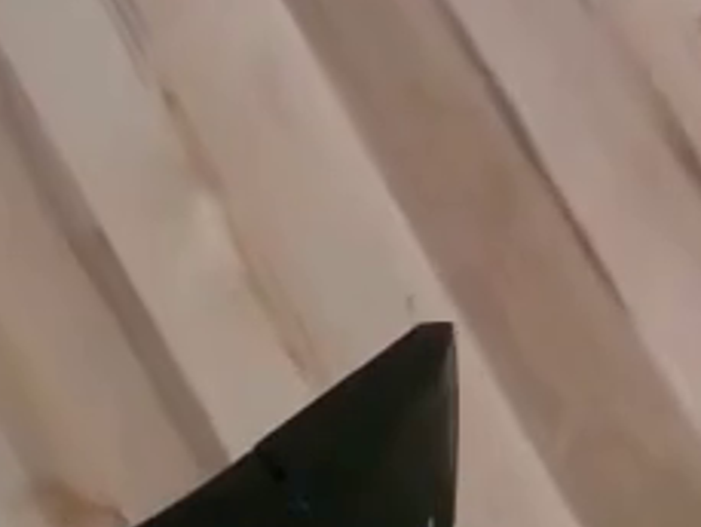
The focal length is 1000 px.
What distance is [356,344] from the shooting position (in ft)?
0.991

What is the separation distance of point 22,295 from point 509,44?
176 millimetres

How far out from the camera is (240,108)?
303 millimetres

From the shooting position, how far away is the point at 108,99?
31.8 cm

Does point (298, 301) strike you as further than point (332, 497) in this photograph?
Yes

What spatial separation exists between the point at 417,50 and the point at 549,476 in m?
0.128

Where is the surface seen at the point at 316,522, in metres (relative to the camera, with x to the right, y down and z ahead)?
(-0.002, 0.016, 0.066)

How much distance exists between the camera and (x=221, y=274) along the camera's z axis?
0.315 meters

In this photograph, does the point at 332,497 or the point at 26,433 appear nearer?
the point at 332,497

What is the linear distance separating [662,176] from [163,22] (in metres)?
0.154

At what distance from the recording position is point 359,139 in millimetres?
291

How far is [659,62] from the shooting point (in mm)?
256

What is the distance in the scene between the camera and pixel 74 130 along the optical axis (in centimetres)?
32.5

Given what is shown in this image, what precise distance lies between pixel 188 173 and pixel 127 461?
95 millimetres

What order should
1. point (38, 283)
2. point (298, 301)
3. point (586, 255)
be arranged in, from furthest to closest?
point (38, 283) > point (298, 301) > point (586, 255)

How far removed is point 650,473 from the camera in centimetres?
27.6

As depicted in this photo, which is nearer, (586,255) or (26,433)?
(586,255)

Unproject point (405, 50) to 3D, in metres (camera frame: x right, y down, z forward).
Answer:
(0.016, -0.060, 0.281)

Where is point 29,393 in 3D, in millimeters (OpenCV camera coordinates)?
(-100, 41, 347)

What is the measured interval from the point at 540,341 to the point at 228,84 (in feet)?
0.390

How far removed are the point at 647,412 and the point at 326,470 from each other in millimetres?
219

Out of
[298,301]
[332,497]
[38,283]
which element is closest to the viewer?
[332,497]

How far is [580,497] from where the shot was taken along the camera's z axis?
0.935 feet
